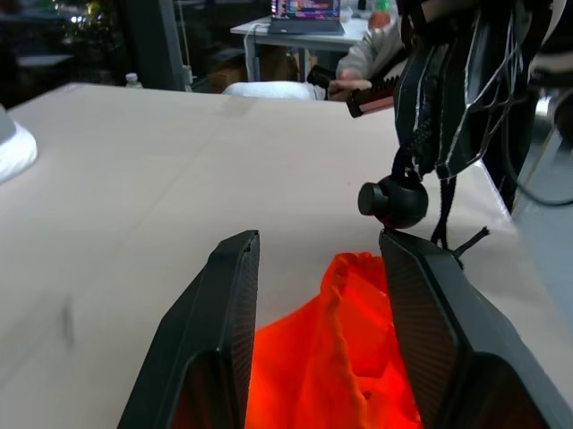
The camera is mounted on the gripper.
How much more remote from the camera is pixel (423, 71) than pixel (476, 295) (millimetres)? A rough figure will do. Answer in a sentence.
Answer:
Taking pixel (476, 295) as the reference, pixel (423, 71) is farther away by 47 millimeters.
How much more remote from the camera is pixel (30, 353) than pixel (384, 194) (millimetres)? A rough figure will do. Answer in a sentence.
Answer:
Taking pixel (384, 194) as the reference, pixel (30, 353) is farther away by 112 millimeters.
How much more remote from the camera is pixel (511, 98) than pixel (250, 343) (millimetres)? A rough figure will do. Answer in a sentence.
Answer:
Taking pixel (250, 343) as the reference, pixel (511, 98) is farther away by 38 millimeters.
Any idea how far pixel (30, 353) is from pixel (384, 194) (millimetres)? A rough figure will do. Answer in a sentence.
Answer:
Between pixel (30, 353) and pixel (384, 194), the distance is 259 millimeters.
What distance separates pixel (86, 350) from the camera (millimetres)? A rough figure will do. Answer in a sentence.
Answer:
Relative to the camera, pixel (86, 350) sits at a depth of 242 millimeters.
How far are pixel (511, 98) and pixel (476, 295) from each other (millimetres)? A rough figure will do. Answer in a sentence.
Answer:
The actual distance between pixel (511, 98) and pixel (476, 295) is close to 80 millimeters.
